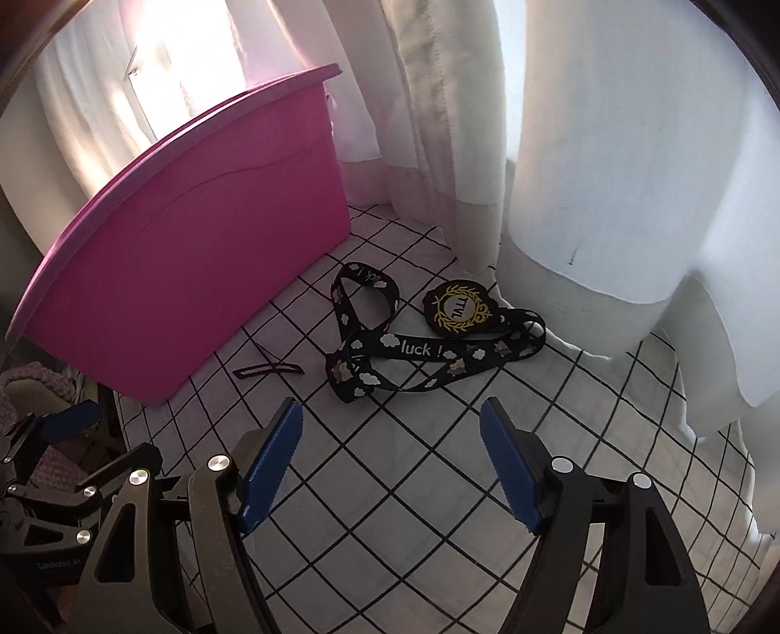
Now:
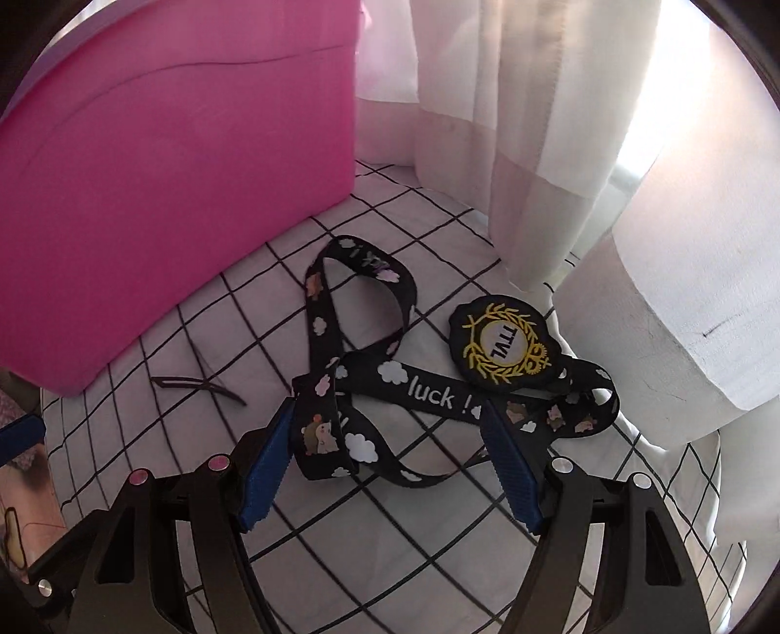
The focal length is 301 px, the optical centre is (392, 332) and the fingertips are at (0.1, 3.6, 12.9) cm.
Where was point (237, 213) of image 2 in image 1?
[277, 260]
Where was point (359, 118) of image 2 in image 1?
[345, 177]
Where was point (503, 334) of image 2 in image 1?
[458, 303]
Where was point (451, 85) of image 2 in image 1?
[399, 145]
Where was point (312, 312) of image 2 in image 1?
[339, 311]
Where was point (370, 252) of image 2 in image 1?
[369, 271]
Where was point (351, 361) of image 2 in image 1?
[365, 335]
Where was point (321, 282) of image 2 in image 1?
[341, 292]
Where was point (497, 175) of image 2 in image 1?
[438, 203]
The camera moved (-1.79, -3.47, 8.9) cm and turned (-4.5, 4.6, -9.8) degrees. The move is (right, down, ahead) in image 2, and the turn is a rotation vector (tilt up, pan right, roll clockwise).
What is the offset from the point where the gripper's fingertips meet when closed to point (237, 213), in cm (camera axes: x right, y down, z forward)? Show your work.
In image 1: (277, 260)
Lens distortion: too large to triangulate
Depth by eye ≈ 15.1 cm
Right of the camera ≈ -9.2 cm
Down from the camera ≈ -7.1 cm
From the fingertips = (right, down, depth) − fingertips = (-9.2, -7.1, 15.1) − (0.1, 3.6, 12.9) = (-9.3, -10.7, 2.2) cm
Between the fingers? no
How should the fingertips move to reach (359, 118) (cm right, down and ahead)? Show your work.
In image 1: (345, 177)
Lens distortion: too large to triangulate
Depth by eye ≈ 20.7 cm
Right of the camera ≈ -2.8 cm
Down from the camera ≈ -18.2 cm
From the fingertips = (right, down, depth) − fingertips = (-2.8, -18.2, 20.7) − (0.1, 3.6, 12.9) = (-2.9, -21.8, 7.8) cm
Between the fingers? no
